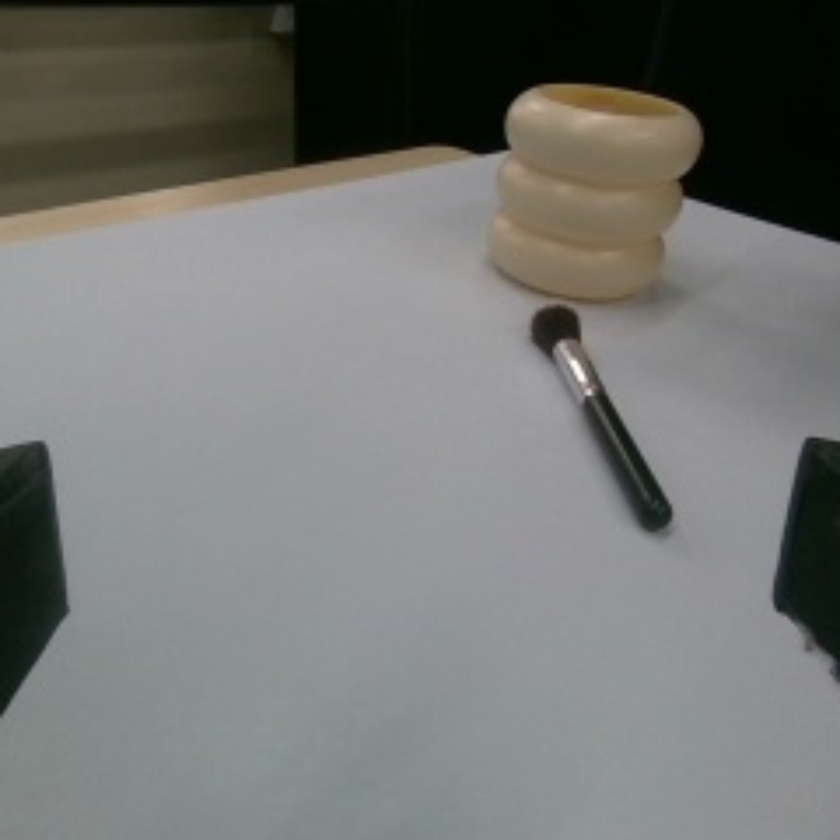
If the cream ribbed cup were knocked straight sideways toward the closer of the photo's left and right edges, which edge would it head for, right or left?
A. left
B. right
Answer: B
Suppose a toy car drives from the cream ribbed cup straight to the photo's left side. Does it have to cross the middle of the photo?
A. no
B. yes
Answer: B
